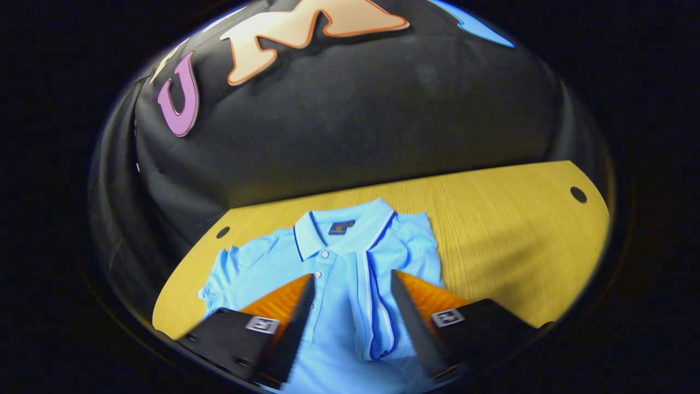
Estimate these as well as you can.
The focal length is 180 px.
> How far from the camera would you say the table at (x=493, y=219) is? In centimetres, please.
About 18.8 cm.
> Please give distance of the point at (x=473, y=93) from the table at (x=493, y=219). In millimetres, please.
Just about 239 mm.
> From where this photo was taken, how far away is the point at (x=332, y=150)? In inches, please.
Roughly 12.4 in.
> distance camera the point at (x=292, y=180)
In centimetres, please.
38.2 cm or so.
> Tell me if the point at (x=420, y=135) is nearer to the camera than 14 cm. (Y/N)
N
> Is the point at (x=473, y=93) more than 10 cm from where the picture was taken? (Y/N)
Y
